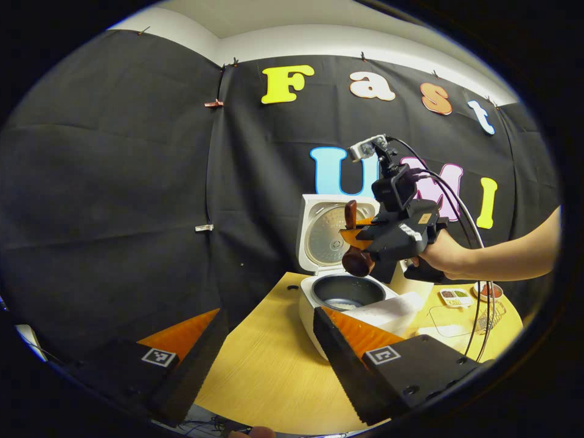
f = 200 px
The open rice cooker at <348, 293> lies at roughly 56.9 cm from the camera.
In the depth comparison of the point at <257, 336> and the point at <160, 153>, the closer one is the point at <257, 336>.
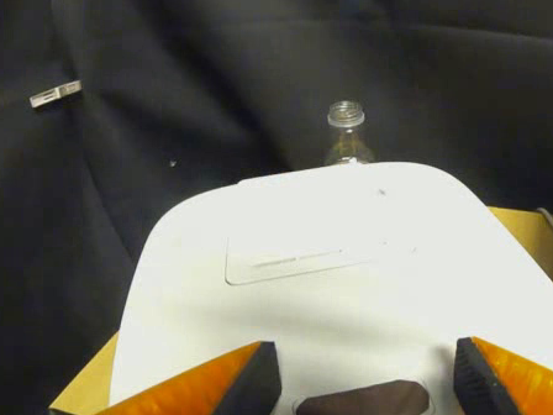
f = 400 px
The point at <426, 322> lies at roughly 18.0 cm from the camera.
In the depth comparison of the cooker at <335, 278> and the point at <48, 33>, the closer one is the cooker at <335, 278>.
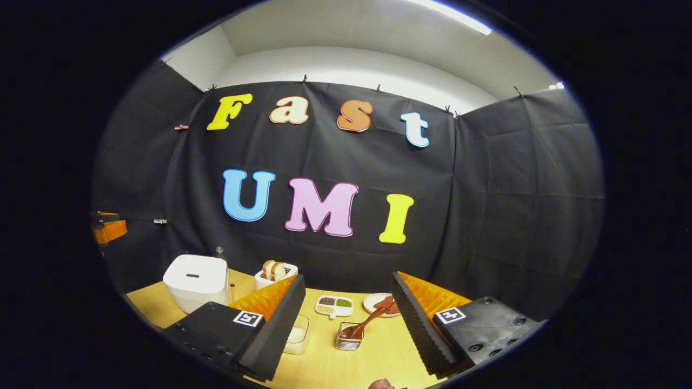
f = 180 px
The divided dish at <333, 305> lies at roughly 60.6 cm from the camera.
In the depth comparison of the plate at <369, 302> and the point at <294, 219>, the closer one is the plate at <369, 302>.
